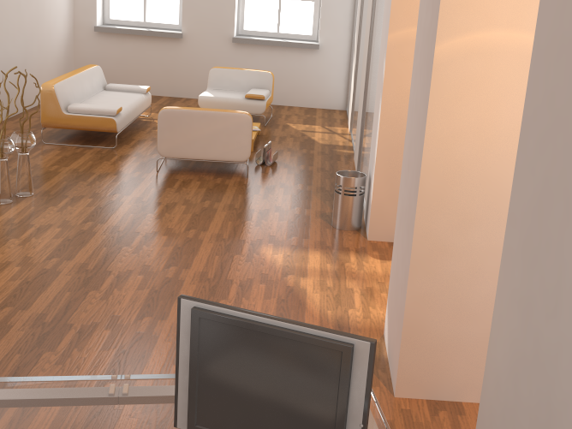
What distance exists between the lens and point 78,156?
26.2 feet

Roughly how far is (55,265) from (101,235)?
65cm

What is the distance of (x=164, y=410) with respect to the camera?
7.25 feet

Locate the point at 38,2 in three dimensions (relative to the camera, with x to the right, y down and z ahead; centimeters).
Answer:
(-329, -282, 1021)

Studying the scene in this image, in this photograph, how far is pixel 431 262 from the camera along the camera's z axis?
3561 millimetres

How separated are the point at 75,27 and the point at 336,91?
163 inches

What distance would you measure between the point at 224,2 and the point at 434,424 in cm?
915

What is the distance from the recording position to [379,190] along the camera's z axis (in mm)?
5893

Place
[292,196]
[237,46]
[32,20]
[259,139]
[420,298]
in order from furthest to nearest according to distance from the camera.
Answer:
[237,46] > [32,20] > [259,139] > [292,196] > [420,298]

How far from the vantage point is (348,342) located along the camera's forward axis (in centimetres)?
178

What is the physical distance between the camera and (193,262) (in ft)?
17.5

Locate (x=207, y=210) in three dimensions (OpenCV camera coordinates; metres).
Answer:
(-0.66, -0.04, 6.51)

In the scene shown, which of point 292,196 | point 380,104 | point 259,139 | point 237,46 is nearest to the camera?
point 380,104

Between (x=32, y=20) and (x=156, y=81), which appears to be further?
(x=156, y=81)

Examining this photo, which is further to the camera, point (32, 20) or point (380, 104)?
point (32, 20)

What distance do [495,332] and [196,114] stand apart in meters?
5.74

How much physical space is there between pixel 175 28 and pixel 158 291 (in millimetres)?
7993

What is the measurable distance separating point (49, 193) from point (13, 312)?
93.9 inches

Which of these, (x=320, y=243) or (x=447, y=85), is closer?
(x=447, y=85)

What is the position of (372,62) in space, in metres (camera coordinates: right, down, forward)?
(0.82, -1.44, 7.12)

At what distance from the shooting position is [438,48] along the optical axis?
3.26 meters

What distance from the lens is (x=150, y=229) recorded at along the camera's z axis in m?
5.94

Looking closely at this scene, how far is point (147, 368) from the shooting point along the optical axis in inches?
154
